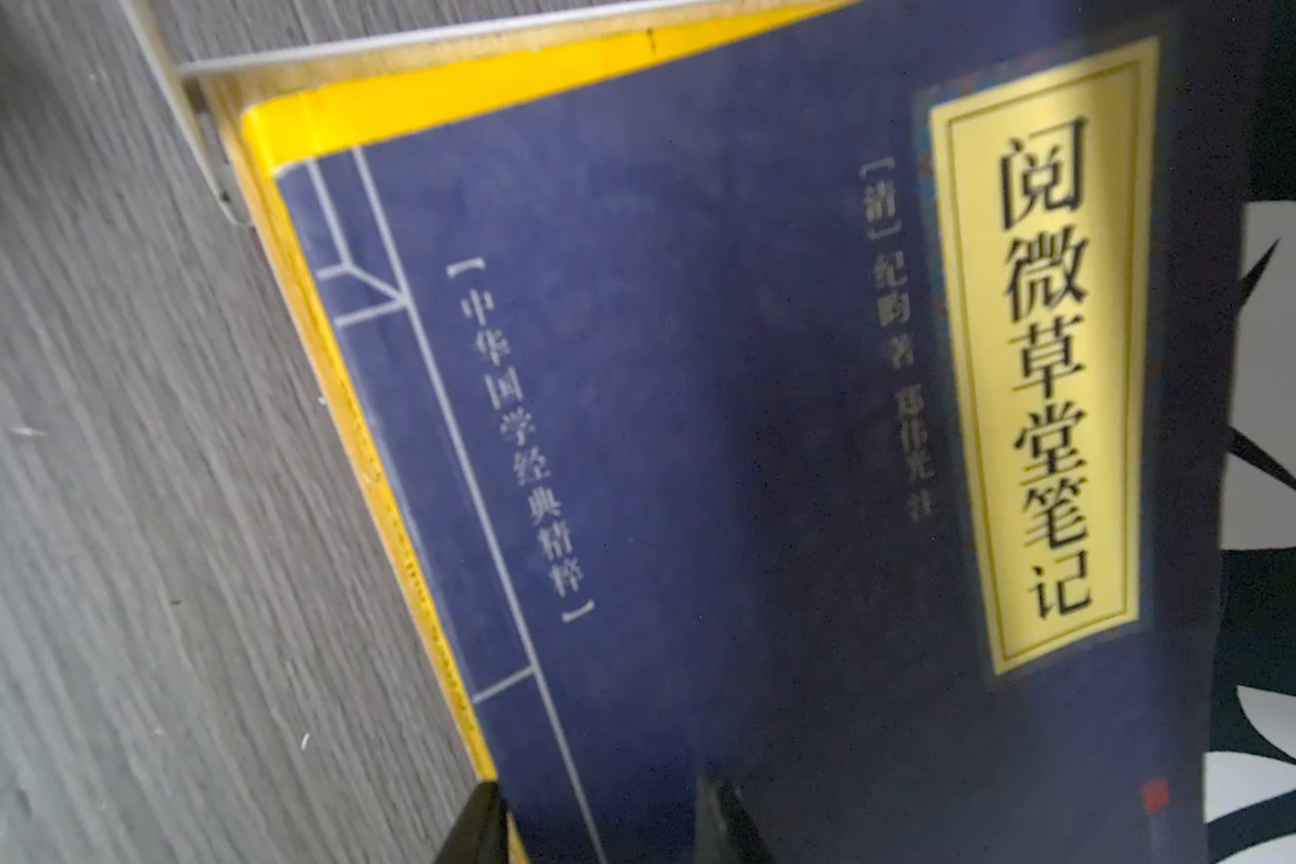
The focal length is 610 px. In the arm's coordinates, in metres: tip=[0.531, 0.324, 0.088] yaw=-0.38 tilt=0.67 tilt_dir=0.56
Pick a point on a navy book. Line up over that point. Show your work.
Navy book: pixel (727, 425)
Where the gripper would land: (609, 807)
Offset right in the picture: about 0.013 m
Offset up in the picture: about 0.054 m
Picture right, in the arm's axes = (cos(yaw), sin(yaw)) = (cos(-0.38), sin(-0.38)) = (0.929, -0.371)
Picture up, in the arm's axes = (-sin(yaw), cos(yaw)) = (0.371, 0.929)
Move = offset right * picture right + offset up * picture up = 0.013 * (0.929, -0.371) + 0.054 * (0.371, 0.929) = (0.032, 0.045) m
Goal = tip + move = (0.531, 0.324) + (0.032, 0.045) = (0.563, 0.369) m
Length of the move = sqrt(0.032^2 + 0.045^2) = 0.055 m
Lined up before the move (within 0.02 m)? 0.055 >= 0.02, so no
